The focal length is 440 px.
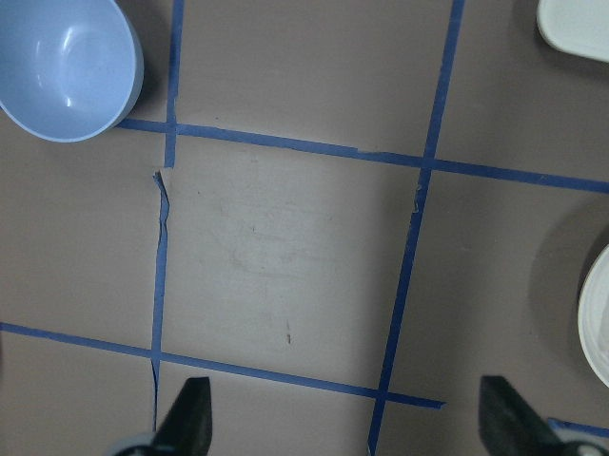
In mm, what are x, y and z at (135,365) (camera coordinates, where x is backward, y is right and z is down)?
(-474, -184, 146)

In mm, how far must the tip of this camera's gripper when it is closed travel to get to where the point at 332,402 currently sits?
325

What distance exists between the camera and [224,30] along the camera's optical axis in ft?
1.293

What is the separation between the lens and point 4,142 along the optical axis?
43.6cm

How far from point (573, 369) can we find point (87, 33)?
0.557 m

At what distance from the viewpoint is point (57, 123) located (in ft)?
1.285

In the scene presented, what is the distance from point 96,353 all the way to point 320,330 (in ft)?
0.803

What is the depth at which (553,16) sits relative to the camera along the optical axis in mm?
364

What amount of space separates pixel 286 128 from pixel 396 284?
0.181 meters

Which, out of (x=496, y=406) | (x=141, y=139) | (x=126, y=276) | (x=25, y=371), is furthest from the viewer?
(x=25, y=371)

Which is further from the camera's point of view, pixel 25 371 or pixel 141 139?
pixel 25 371

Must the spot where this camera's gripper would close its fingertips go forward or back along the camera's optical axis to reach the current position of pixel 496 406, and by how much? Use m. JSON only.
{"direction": "back", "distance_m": 0.028}

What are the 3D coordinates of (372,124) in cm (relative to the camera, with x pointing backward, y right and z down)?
(-39.9, 5.9, -9.5)

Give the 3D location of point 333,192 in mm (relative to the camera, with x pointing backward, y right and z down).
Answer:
(-415, 25, -35)

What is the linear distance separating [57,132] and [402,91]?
0.996ft

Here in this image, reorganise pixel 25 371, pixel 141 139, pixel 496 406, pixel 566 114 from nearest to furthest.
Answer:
pixel 496 406
pixel 566 114
pixel 141 139
pixel 25 371

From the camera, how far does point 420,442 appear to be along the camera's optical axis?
1.511ft

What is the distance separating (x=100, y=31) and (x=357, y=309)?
0.352 m

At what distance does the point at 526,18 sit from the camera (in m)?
0.368

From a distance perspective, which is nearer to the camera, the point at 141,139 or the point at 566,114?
the point at 566,114

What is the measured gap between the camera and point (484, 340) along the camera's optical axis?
0.431 meters

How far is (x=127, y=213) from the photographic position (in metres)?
0.439

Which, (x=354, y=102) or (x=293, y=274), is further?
(x=293, y=274)

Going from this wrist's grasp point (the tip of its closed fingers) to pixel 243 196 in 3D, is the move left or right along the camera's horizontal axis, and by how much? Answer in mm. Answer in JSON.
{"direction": "left", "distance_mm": 74}

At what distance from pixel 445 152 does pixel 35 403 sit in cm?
51.7

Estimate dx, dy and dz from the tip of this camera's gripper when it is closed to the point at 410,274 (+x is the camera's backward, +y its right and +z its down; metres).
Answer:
(-0.264, 0.087, -0.015)

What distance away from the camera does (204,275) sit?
445 mm
